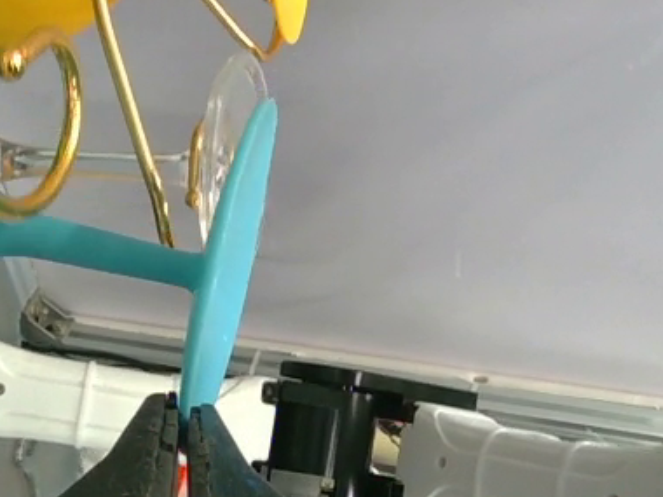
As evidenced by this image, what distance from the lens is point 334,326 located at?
73.6 cm

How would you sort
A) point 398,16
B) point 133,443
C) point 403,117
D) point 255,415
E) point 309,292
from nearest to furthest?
1. point 133,443
2. point 255,415
3. point 398,16
4. point 403,117
5. point 309,292

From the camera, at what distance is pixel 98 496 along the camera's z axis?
0.086m

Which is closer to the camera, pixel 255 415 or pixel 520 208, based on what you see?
pixel 255 415

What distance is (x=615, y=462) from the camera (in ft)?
1.110

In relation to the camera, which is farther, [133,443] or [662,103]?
[662,103]

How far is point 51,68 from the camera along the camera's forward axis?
0.606m

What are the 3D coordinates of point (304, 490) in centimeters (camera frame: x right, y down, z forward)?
(-1.5, 13.6, 41.8)

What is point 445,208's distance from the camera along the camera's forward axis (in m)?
0.628

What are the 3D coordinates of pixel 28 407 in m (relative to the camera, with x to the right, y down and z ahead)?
(-0.165, 0.086, 0.387)

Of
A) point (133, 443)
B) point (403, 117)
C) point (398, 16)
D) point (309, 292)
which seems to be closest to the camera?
point (133, 443)

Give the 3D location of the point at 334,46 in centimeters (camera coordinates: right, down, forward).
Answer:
(-0.1, -14.2, 55.7)

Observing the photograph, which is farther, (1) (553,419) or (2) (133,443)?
(1) (553,419)

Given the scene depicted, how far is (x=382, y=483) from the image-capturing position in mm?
437

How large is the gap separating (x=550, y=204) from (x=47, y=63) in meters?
0.412

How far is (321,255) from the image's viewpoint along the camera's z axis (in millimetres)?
680

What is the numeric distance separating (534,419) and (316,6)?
0.419 metres

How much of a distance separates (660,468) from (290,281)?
42.6 centimetres

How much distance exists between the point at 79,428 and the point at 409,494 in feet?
0.621

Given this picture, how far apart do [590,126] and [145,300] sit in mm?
441

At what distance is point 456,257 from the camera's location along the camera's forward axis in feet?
2.155

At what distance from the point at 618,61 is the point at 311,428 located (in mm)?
315

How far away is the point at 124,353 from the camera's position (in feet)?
2.565
